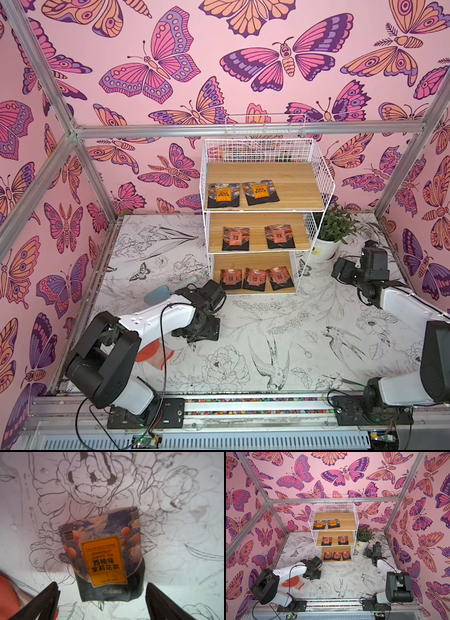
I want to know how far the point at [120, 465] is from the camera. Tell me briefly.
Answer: Roughly 74 mm from the viewpoint.
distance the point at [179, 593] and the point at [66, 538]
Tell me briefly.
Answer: Straight line: 134 mm.
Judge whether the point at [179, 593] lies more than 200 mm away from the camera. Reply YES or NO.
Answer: NO.
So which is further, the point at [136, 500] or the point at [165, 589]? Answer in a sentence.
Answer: It would be the point at [165, 589].
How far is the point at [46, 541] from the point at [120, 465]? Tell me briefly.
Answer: Around 100 mm, point to point.
